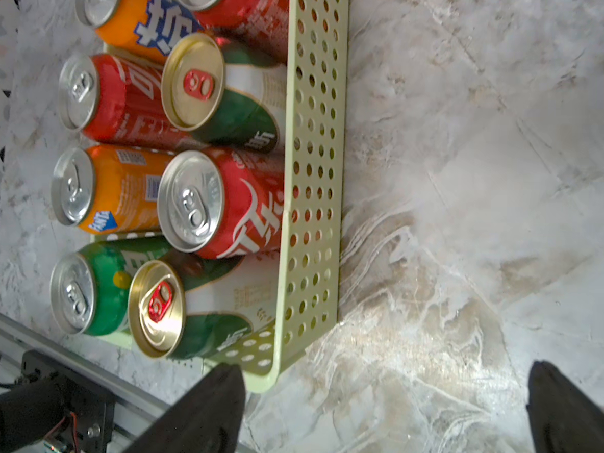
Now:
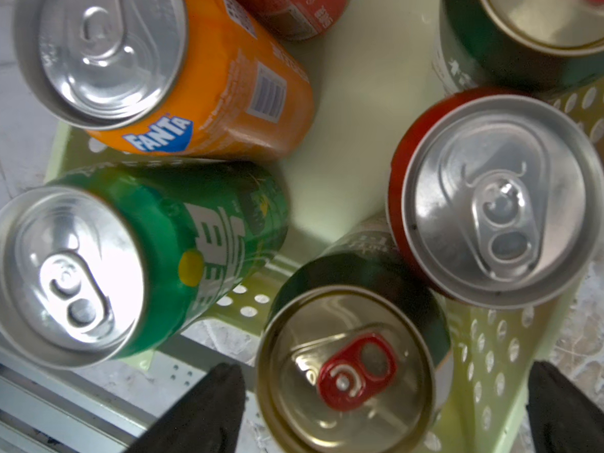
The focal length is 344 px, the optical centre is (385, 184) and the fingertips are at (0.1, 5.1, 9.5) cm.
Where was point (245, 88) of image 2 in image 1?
[137, 189]
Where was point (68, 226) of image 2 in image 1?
[75, 271]
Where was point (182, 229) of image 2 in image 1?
[118, 262]
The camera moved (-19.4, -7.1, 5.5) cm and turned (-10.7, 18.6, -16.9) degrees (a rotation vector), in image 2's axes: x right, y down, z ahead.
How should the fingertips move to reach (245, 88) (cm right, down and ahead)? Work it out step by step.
In image 1: (137, 189)
Lens distortion: small
Corrected for the turn = (137, 189) rotated by (10.7, -18.6, 16.9) degrees = (-86, -14)
Shift in x = -86 - 245 = -331 px
Pixels from centre = -86 - 385 = -471 px
Depth = (focal length * move right - pixels from centre * move ahead) / shift = (344 * (-19.4) - (-471) * 5.5) / (-331) = (-6673.6 - (-2590.5)) / (-331) = -4083.1 / (-331) = 12.3 cm
Right of the camera ≈ -5.0 cm
Down from the camera ≈ -3.2 cm
From the fingertips = (right, down, depth) - fingertips = (-5.0, -3.2, 12.3) - (0.1, 5.1, 9.5) = (-5.1, -8.3, 2.8) cm
If I closed now, would that point be between the fingertips? no
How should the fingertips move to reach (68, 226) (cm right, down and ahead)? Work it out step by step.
In image 1: (75, 271)
Lens distortion: small
Corrected for the turn = (75, 271) rotated by (10.7, -18.6, 16.9) degrees = (-232, 70)
Shift in x = -232 - 68 = -300 px
Pixels from centre = -232 - 385 = -617 px
Depth = (focal length * move right - pixels from centre * move ahead) / shift = (344 * (-19.4) - (-617) * 5.5) / (-300) = (-6673.6 - (-3393.5)) / (-300) = -3280.1 / (-300) = 10.9 cm
Right of the camera = (x - centre x) * depth / focal length = (68 - 385) * 10.9 / 344 = -10.0 cm
Down from the camera = (y - centre y) * depth / focal length = (226 - 184) * 10.9 / 344 = 1.3 cm
From the fingertips = (right, down, depth) - fingertips = (-10.0, 1.3, 10.9) - (0.1, 5.1, 9.5) = (-10.1, -3.8, 1.4) cm
If I closed now, would that point be between the fingertips? no
